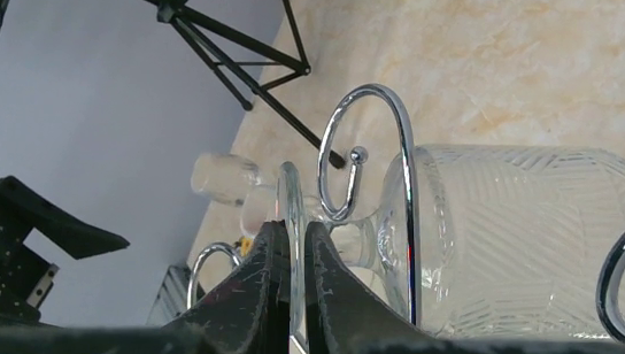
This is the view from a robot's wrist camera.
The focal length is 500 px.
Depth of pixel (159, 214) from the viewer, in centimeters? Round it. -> It's roughly 103 cm from the lens.
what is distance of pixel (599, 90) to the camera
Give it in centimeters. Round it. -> It's roughly 45 cm from the lens.
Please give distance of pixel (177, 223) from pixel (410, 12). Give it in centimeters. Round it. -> Just about 66 cm.
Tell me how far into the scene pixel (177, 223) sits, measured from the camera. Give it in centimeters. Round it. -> Its depth is about 106 cm.
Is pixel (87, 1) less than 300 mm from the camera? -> No.
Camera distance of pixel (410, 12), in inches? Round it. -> The camera is 27 in from pixel (410, 12).
